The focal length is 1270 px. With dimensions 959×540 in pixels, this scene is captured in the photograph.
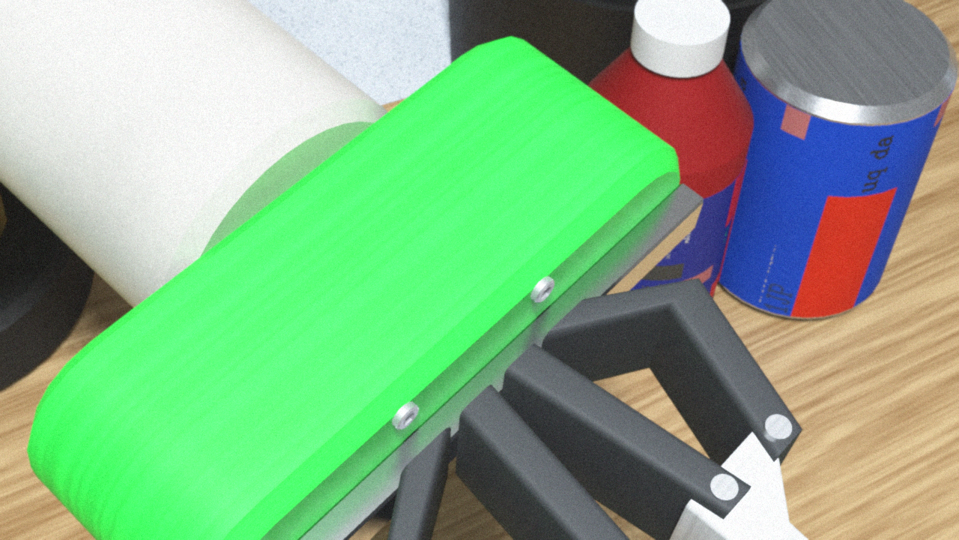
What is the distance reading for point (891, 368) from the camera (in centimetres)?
48.3

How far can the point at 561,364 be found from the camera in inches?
8.55

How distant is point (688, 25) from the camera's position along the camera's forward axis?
15.73 inches

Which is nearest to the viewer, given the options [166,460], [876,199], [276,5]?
[166,460]

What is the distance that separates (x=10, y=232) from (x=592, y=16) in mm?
233

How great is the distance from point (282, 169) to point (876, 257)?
313 mm

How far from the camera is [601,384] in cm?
47.7

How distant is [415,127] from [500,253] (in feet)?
0.103

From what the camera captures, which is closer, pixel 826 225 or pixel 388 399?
pixel 388 399

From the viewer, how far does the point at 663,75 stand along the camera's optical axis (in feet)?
1.334

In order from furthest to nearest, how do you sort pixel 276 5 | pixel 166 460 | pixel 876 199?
pixel 276 5 → pixel 876 199 → pixel 166 460

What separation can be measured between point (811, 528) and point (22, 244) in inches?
11.92

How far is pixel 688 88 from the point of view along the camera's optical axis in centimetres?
40.7

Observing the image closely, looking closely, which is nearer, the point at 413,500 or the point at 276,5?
the point at 413,500

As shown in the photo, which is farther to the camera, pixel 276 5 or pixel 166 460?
pixel 276 5

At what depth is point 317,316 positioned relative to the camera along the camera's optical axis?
21.2cm

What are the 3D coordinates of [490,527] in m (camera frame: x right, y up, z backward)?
(0.004, -0.088, -0.437)

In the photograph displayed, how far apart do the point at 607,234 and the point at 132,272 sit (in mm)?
86

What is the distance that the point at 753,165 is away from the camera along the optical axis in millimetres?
453

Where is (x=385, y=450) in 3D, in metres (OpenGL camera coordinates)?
(-0.016, -0.030, -0.214)

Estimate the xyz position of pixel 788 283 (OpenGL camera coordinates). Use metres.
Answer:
(0.116, -0.005, -0.480)

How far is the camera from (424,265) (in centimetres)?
21.8

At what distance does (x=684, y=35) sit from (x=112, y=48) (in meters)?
0.214
